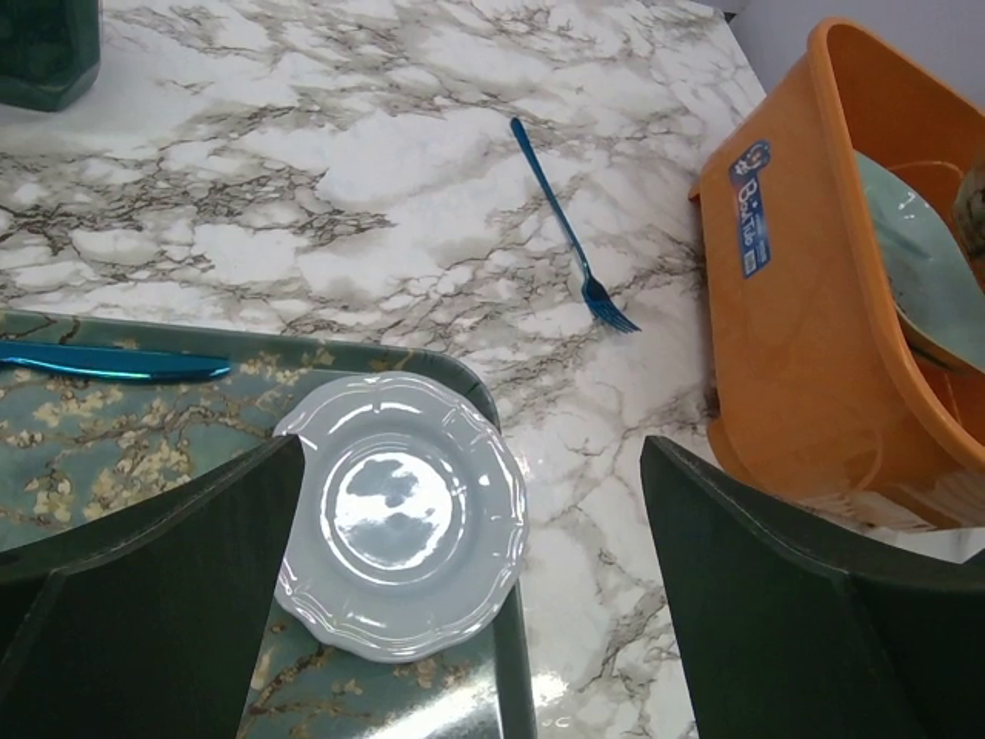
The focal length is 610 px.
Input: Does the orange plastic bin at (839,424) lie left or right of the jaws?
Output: To reach the orange plastic bin at (839,424), the hand has to go right.
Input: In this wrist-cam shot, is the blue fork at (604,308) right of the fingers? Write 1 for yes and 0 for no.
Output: 1
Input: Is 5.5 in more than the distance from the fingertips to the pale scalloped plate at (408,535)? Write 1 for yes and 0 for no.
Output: 0
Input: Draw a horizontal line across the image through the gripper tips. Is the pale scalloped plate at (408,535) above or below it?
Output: In the image, the pale scalloped plate at (408,535) is below the gripper tips.
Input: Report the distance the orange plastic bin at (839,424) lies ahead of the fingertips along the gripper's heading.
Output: Measured along the approach axis, the fingertips are short of the orange plastic bin at (839,424) by 129 mm.
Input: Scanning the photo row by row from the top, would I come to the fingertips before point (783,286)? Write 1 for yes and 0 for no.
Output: 0.
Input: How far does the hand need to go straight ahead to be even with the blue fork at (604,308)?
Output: The along-axis distance from the fingertips to the blue fork at (604,308) works out to 259 mm.
